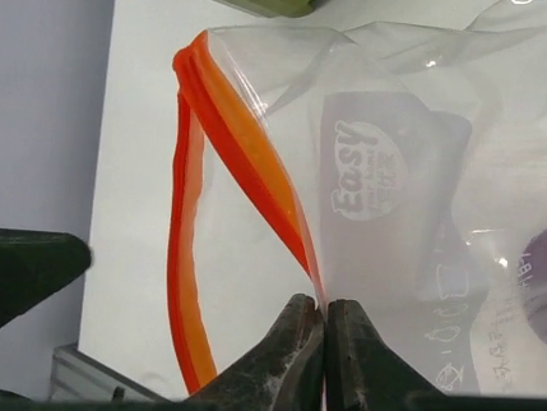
Taking point [543, 153] as the reference, how far behind it is point [88, 9] in depth?
1. 769 millimetres
2. 380 millimetres
2

Quick one: point [531, 281] nearer the lens than point [65, 23]?
1. No
2. Yes
2

What's the camera depth reading for point [68, 88]?
1. 1066 millimetres
2. 710 millimetres
2

Find the depth of point [37, 220].
1. 705 millimetres
2. 1194 millimetres
3. 416 millimetres
1

